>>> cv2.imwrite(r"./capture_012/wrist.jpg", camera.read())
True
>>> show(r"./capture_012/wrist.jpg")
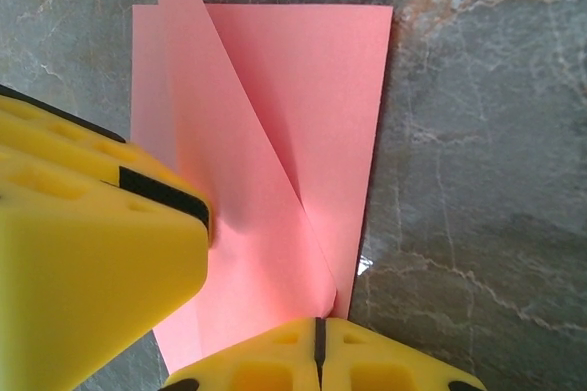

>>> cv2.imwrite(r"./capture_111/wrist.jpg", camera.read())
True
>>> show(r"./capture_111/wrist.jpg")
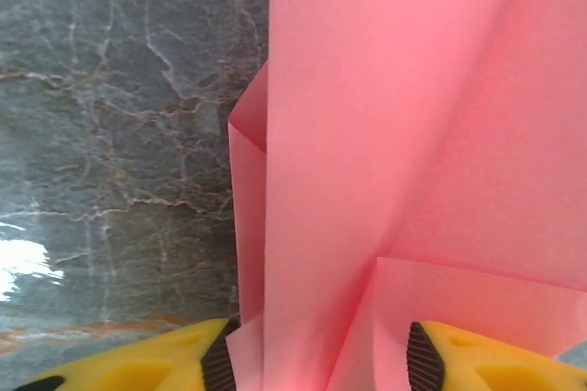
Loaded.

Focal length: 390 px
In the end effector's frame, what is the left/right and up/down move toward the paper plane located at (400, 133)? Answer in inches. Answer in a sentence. Go 0.6 in to the right and 1.9 in up.
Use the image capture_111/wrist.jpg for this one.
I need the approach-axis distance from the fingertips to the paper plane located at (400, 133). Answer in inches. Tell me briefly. Approximately 0.3 in.
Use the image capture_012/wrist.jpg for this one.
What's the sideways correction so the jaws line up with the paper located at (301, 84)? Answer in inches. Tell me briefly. Probably 0.2 in to the left.
